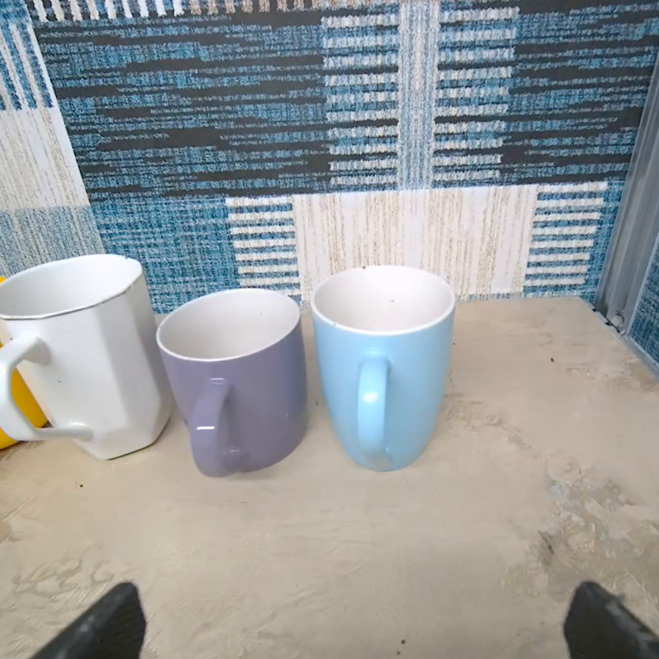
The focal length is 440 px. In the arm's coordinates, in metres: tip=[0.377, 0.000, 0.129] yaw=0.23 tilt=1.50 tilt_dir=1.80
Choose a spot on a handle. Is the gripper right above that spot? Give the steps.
Handle: pixel (374, 371)
Going straight down, the gripper lands: below the image
Error right in the image: about 0.011 m
Error up in the image: about 0.120 m
Image right, in the arm's axes = (cos(yaw), sin(yaw)) = (cos(0.23), sin(0.23)) = (0.974, 0.228)
Image up, in the arm's axes = (-sin(yaw), cos(yaw)) = (-0.228, 0.974)
Move = error right * image right + error up * image up = 0.011 * (0.974, 0.228) + 0.120 * (-0.228, 0.974) = (-0.017, 0.119) m
Target = tip + move = (0.377, 0.000) + (-0.017, 0.119) = (0.360, 0.119) m
Length of the move = sqrt((-0.017)^2 + 0.119^2) = 0.120 m
Lined up (within 0.02 m)? 0.120 >= 0.02, so no
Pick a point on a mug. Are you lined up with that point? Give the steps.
Mug: pixel (232, 335)
Going straight down, the gripper lands: below the image
Error right in the image: about -0.087 m
Error up in the image: about 0.222 m
Image right, in the arm's axes = (cos(yaw), sin(yaw)) = (cos(0.23), sin(0.23)) = (0.974, 0.228)
Image up, in the arm's axes = (-sin(yaw), cos(yaw)) = (-0.228, 0.974)
Move = error right * image right + error up * image up = -0.087 * (0.974, 0.228) + 0.222 * (-0.228, 0.974) = (-0.135, 0.196) m
Target = tip + move = (0.377, 0.000) + (-0.135, 0.196) = (0.242, 0.196) m
Length of the move = sqrt((-0.135)^2 + 0.196^2) = 0.238 m
Lined up (within 0.02 m)? 0.238 >= 0.02, so no
